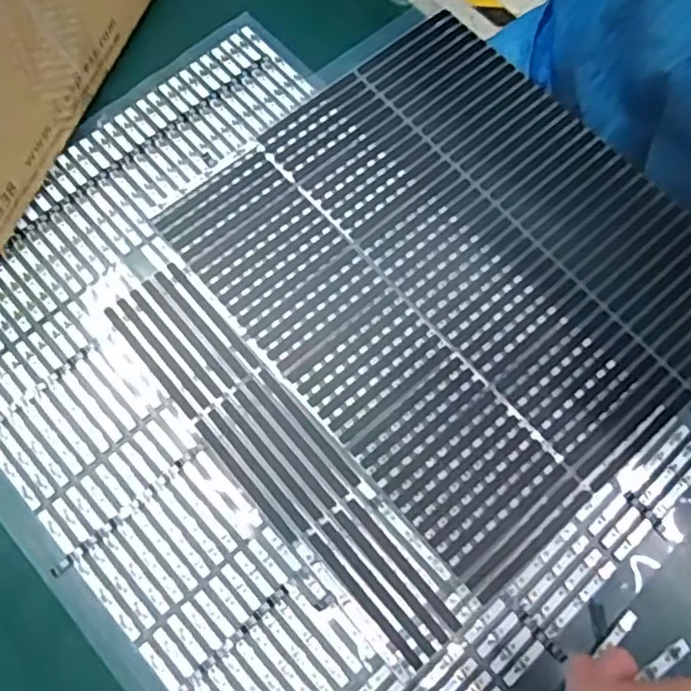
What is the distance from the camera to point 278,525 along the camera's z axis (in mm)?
251

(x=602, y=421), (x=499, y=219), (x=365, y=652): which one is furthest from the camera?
(x=499, y=219)

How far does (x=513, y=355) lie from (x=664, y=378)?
0.062 meters

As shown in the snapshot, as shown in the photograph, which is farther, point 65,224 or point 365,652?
point 65,224

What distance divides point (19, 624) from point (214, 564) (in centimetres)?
7.2

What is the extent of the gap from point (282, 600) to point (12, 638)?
3.81 inches

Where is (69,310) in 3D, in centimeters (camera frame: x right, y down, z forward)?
(-11.7, -1.5, 27.4)

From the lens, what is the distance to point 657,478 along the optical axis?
0.260 meters

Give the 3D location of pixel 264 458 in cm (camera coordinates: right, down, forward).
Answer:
(-3.2, 4.5, 25.9)

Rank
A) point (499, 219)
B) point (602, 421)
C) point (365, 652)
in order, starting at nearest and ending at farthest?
1. point (365, 652)
2. point (602, 421)
3. point (499, 219)

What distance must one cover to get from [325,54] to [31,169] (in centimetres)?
14.8

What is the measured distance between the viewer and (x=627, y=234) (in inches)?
11.65

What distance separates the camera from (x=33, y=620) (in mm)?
236

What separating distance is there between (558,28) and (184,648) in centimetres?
31.9

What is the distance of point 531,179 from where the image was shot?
11.88 inches

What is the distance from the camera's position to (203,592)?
242 mm

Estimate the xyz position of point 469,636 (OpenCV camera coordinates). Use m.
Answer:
(0.045, 0.106, 0.242)

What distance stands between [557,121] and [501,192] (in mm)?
47

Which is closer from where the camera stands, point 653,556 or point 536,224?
point 653,556

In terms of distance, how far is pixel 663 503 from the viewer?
0.259 meters

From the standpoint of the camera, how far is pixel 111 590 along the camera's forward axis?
24.1 centimetres

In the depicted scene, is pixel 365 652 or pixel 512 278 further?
pixel 512 278

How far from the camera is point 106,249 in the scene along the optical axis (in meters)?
0.284
